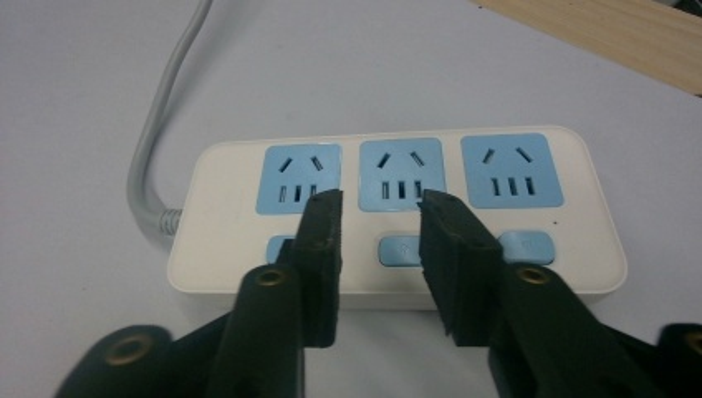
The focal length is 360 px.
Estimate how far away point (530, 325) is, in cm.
5.8
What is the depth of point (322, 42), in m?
0.236
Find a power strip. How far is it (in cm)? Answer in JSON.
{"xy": [517, 169], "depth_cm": 13.9}
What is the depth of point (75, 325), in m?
0.162
